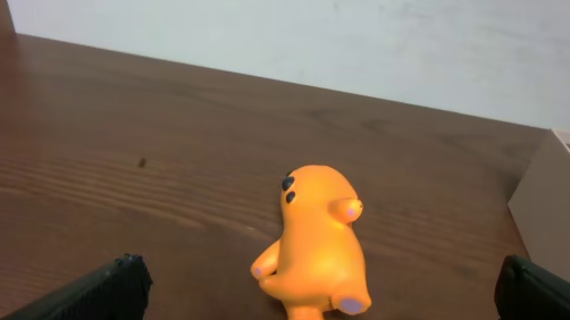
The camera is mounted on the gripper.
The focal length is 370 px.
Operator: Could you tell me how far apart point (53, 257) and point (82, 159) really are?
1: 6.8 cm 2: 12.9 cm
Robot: 2
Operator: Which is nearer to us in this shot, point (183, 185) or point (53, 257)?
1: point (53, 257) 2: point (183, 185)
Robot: 1
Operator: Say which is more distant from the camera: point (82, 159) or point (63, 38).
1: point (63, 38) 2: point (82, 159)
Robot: 1
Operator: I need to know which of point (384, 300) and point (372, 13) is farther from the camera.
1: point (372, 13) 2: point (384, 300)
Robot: 1
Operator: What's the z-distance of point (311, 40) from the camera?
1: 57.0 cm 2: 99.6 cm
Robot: 1
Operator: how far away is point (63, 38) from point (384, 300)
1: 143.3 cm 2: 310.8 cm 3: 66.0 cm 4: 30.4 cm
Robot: 3
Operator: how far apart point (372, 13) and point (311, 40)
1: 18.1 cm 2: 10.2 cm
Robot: 2
